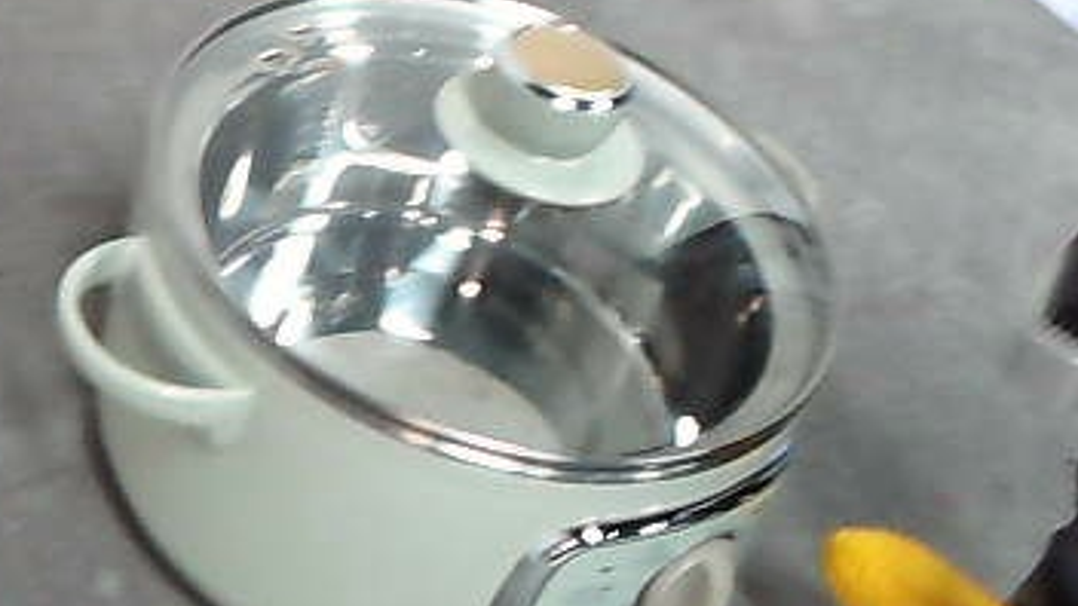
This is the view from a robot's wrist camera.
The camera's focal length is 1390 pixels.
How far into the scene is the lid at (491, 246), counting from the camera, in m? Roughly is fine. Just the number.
0.56
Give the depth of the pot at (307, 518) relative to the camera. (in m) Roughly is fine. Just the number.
0.41
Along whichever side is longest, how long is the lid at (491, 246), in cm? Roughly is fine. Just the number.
23
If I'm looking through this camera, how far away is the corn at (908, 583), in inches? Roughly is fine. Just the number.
20
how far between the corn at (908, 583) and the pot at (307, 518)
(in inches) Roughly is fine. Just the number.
9
